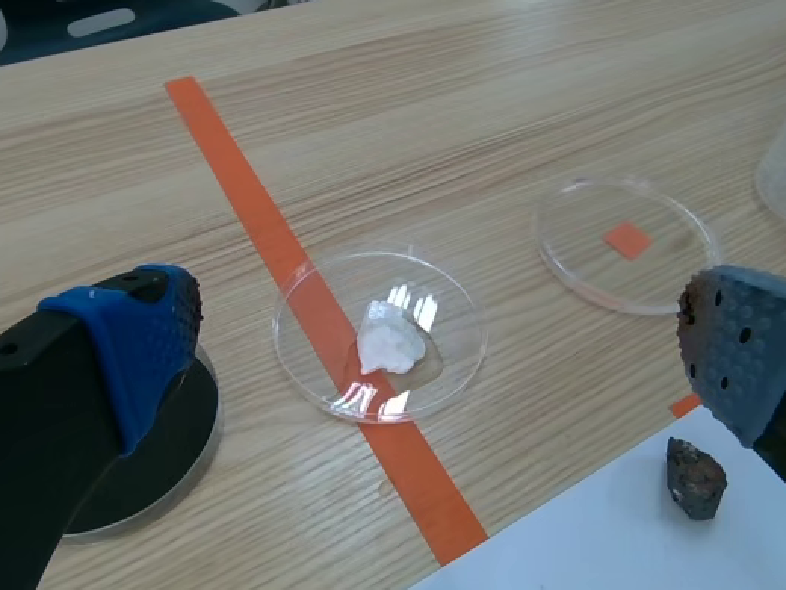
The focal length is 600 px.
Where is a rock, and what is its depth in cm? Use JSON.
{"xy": [696, 477], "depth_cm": 20.4}
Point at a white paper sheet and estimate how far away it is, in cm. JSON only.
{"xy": [605, 565], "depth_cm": 20.2}
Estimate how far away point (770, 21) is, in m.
0.48
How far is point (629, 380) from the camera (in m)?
0.25
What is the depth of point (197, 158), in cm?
32.7
